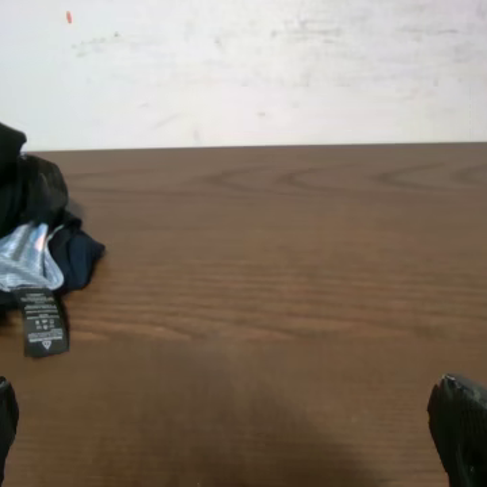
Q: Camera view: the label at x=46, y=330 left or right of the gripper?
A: left
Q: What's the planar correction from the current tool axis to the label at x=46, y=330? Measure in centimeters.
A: 12.3 cm to the left, then 11.5 cm down
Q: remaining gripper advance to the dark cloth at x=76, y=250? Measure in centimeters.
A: 25.3 cm
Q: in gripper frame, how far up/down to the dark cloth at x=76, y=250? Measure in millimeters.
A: 93 mm down
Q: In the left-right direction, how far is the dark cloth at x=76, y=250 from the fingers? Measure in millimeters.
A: 123 mm to the left
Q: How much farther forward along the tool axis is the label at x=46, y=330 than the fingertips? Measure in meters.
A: 0.174 m
